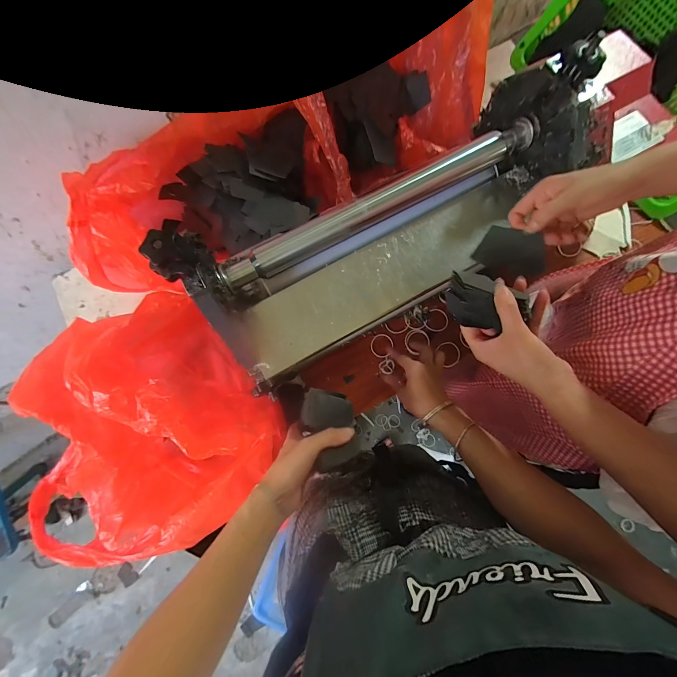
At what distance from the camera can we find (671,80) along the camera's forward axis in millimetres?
637

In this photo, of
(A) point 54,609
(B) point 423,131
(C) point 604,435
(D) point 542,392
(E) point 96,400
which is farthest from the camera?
(A) point 54,609

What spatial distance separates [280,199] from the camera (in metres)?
0.54

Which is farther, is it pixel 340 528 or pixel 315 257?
pixel 315 257

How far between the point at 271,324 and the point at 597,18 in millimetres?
943

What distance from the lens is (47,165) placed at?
50.5 cm

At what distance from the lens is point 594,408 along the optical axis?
0.27 metres

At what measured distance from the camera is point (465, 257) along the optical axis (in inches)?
16.44

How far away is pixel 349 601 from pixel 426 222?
1.411 ft

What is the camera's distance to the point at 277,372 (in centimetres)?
39.5

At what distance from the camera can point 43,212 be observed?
56.1 centimetres

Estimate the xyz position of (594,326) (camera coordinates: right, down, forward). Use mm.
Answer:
(281, -13, 329)

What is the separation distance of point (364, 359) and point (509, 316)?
31.5cm

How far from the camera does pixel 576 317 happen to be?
366 mm

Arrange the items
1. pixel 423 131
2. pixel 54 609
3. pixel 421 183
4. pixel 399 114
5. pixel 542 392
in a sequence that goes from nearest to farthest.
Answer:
pixel 542 392
pixel 421 183
pixel 399 114
pixel 423 131
pixel 54 609

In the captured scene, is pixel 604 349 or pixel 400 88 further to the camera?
pixel 400 88

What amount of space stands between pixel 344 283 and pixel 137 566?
155.1cm

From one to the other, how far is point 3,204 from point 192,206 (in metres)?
0.29

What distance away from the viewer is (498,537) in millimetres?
249

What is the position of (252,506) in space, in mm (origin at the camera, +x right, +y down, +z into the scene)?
(-88, 172, 306)

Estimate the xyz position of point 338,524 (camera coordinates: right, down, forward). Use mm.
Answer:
(0, 214, 344)

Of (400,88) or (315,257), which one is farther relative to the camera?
(400,88)

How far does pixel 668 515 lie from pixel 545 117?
0.47 meters
